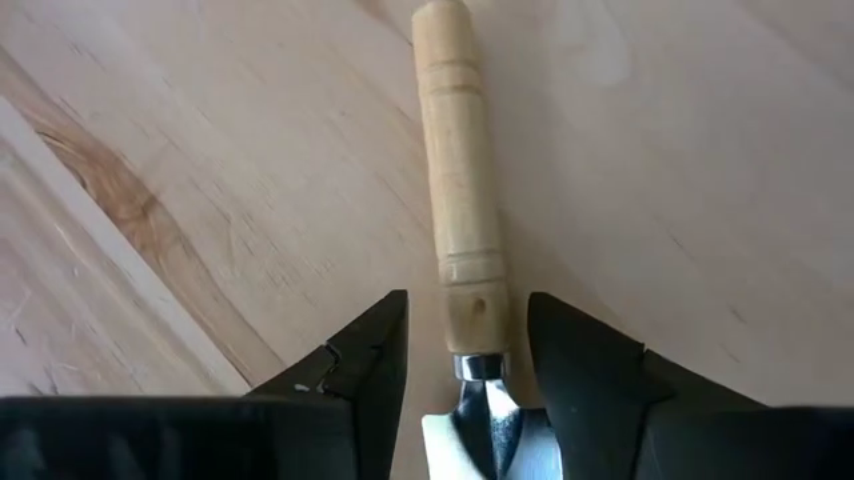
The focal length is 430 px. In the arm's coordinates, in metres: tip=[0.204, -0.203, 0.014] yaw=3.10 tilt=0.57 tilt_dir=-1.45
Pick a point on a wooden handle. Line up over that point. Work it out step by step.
Wooden handle: pixel (473, 278)
Going straight down, the gripper lands at: (469, 319)
Gap right in the image: about 0.002 m
Gap up in the image: about 0.010 m
Image right, in the arm's axes = (cos(yaw), sin(yaw)) = (cos(3.10), sin(3.10)) = (-0.999, 0.042)
Image up, in the arm's axes = (-sin(yaw), cos(yaw)) = (-0.042, -0.999)
Move = gap right * image right + gap up * image up = 0.002 * (-0.999, 0.042) + 0.010 * (-0.042, -0.999) = (-0.002, -0.010) m
New position = tip + move = (0.204, -0.203) + (-0.002, -0.010) = (0.202, -0.213) m
Length of the move = sqrt((-0.002)^2 + (-0.010)^2) = 0.010 m
Lined up before the move (within 0.02 m)? 0.010 < 0.02, so yes
